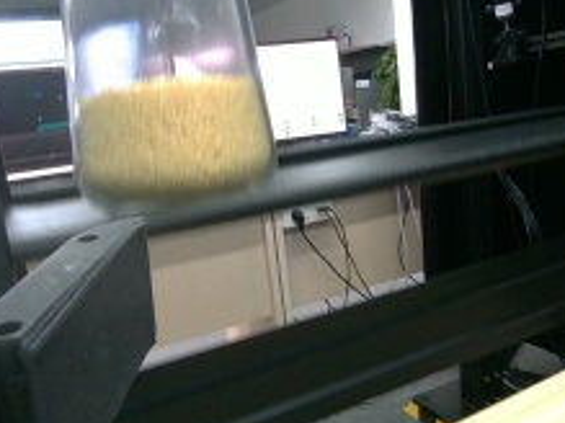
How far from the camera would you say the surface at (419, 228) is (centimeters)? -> Roughly 172.2 centimeters from the viewpoint.
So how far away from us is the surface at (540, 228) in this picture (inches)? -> Depth: 50.9 inches.
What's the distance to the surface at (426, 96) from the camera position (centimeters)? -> 127.9 centimeters, roughly.
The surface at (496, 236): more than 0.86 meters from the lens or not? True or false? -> true
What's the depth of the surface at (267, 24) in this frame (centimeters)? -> Close to 625.9 centimeters.
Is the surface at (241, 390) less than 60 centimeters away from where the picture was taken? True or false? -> true
